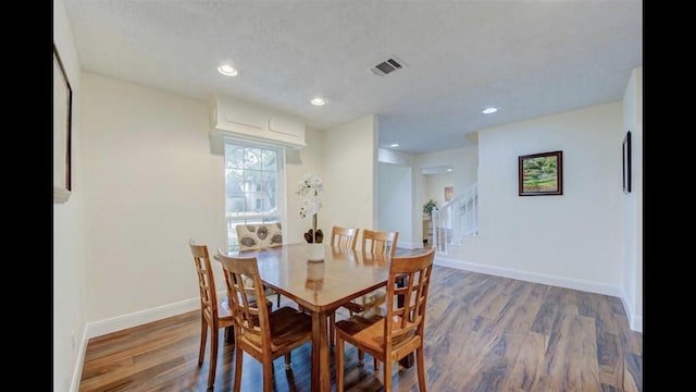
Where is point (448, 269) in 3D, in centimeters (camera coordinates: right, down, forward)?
(170, 124, 458)

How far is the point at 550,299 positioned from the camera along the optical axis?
10.4 ft

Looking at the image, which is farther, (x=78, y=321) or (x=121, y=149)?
(x=121, y=149)

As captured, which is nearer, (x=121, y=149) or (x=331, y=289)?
(x=331, y=289)

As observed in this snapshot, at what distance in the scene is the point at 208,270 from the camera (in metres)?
1.70

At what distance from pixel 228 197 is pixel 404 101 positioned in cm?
242

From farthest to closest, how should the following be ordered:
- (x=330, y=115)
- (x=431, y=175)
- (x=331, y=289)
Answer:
(x=431, y=175) > (x=330, y=115) > (x=331, y=289)

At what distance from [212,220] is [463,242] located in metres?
3.82

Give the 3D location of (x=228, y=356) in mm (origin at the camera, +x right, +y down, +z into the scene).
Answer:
(-910, 1226, 2070)

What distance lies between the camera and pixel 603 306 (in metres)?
2.95

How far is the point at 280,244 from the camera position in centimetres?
298

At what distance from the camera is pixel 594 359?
203cm

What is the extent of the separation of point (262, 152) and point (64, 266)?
7.91 ft

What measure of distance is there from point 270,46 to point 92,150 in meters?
1.92

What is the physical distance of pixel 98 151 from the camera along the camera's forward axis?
8.14 feet

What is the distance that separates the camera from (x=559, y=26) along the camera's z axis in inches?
71.4

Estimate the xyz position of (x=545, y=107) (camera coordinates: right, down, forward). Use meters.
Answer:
(2.43, -1.09, 3.34)

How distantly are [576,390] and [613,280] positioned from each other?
2.33 metres

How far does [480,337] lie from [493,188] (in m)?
2.53

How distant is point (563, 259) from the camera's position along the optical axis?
3.57 meters

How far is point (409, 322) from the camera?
1584 mm

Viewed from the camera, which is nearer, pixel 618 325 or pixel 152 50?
pixel 152 50

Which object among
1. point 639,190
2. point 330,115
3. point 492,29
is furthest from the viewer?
point 330,115
